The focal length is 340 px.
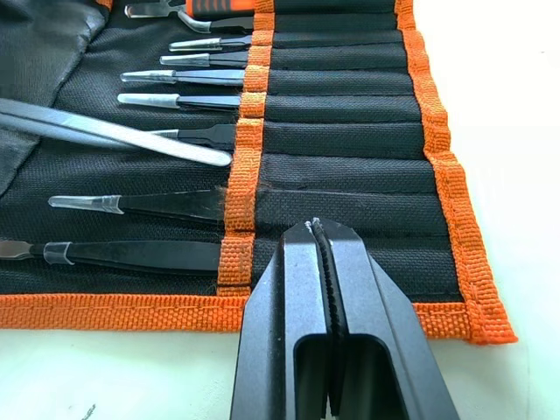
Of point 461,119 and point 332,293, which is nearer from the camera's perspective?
point 332,293

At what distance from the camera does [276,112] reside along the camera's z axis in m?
0.136

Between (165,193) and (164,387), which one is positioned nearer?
(164,387)

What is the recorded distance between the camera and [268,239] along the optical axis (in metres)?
0.109

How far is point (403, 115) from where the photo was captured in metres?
0.132

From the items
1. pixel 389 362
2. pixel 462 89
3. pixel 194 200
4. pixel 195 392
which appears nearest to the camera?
pixel 389 362

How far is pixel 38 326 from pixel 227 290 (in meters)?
0.057

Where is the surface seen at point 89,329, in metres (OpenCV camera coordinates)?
(-0.056, 0.036, 0.099)

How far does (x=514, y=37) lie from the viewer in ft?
0.526

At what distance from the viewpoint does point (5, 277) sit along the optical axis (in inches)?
4.21

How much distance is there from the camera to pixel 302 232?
0.089 m

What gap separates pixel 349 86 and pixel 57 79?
5.06 inches

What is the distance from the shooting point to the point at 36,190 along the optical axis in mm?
120

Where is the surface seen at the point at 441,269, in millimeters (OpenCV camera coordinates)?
(47, 18, 101)

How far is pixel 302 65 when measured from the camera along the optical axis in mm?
154

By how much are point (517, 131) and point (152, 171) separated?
13.9 cm

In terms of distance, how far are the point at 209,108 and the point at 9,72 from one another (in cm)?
9.3

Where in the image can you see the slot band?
(241, 188)
